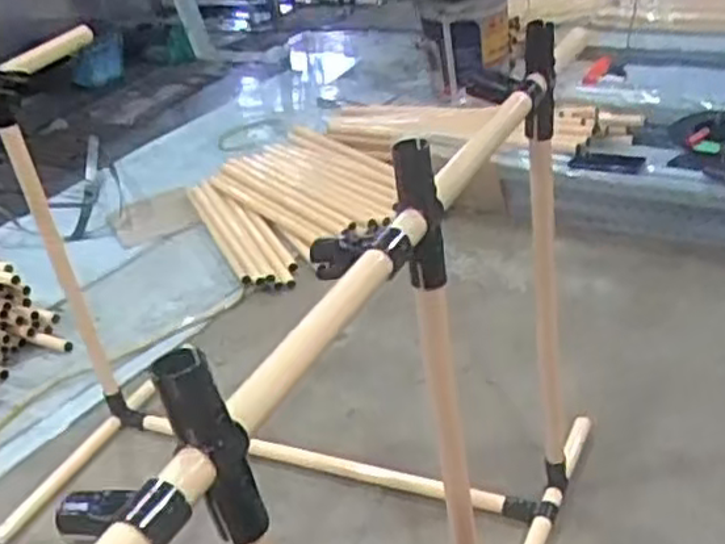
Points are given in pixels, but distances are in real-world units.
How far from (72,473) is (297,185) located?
3.234 feet

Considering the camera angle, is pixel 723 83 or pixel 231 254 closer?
pixel 231 254

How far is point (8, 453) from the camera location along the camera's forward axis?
1.587 meters

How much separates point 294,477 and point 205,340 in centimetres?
46.7

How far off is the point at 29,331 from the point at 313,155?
2.858 ft

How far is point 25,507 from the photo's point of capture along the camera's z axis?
143.4cm

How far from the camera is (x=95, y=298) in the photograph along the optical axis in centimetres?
194.2

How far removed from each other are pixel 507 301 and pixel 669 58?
1.426m

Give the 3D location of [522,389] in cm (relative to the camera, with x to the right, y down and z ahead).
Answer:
(28.7, 21.2, 152.6)

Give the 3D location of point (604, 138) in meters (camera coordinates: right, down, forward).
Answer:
(0.585, -0.321, 2.074)

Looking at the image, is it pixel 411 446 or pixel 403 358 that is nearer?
pixel 411 446

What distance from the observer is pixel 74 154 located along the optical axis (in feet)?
8.178

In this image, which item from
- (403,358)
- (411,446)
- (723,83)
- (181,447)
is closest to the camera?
(181,447)

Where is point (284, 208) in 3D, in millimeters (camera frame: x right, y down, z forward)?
(-193, -157, 2155)

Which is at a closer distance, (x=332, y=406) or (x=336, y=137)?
(x=332, y=406)

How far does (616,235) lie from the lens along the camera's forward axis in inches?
74.23

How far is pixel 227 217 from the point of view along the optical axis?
212.6 cm

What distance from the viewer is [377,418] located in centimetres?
149.5

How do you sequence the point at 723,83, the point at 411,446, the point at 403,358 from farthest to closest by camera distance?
the point at 723,83, the point at 403,358, the point at 411,446

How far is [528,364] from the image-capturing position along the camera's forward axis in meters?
1.567

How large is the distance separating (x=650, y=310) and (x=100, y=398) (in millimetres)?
1088

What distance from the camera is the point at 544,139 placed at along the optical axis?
3.303 feet

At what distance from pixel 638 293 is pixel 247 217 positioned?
936mm
